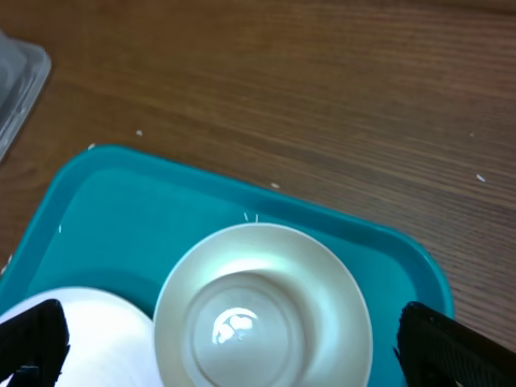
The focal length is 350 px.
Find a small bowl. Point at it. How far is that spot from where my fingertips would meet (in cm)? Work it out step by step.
Where the fingertips would meet: at (230, 320), depth ~ 9.5 cm
Small bowl: at (261, 316), depth ~ 15.1 cm
Ahead = object depth - fingertip depth = 15.1 - 9.5 = 5.6 cm
Right of the fingertips ~ 1.3 cm
Down from the fingertips ~ 1.9 cm
Total distance = sqrt(ahead**2 + right**2 + down**2) = sqrt(5.6**2 + 1.3**2 + 1.9**2) = 6.1 cm
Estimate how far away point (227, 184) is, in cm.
26.0
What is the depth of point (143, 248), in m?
0.27
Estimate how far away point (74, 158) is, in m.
0.29
